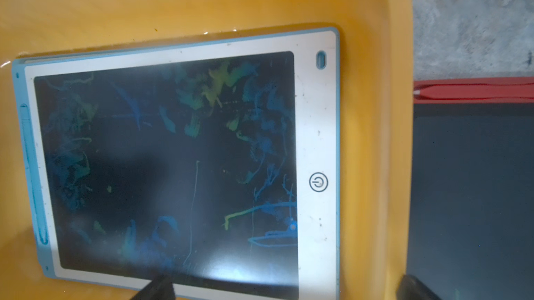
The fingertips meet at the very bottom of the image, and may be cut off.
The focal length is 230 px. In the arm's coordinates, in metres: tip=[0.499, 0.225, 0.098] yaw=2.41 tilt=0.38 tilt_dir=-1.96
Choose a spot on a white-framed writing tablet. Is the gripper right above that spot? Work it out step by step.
White-framed writing tablet: at (171, 164)
Going straight down, the gripper lands at: (302, 227)
Offset right in the image ≈ -0.092 m
Offset up in the image ≈ 0.037 m
Image right, in the arm's axes = (cos(yaw), sin(yaw)) = (cos(2.41), sin(2.41)) = (-0.744, 0.668)
Image up, in the arm's axes = (-sin(yaw), cos(yaw)) = (-0.668, -0.744)
Move = offset right × image right + offset up × image up = -0.092 × (-0.744, 0.668) + 0.037 × (-0.668, -0.744) = (0.044, -0.089) m
New position = tip + move = (0.499, 0.225) + (0.044, -0.089) = (0.543, 0.136) m
Distance to move = √(0.044² + (-0.089)²) = 0.099 m
Lined up (within 0.02 m)? 0.099 ≥ 0.02, so no
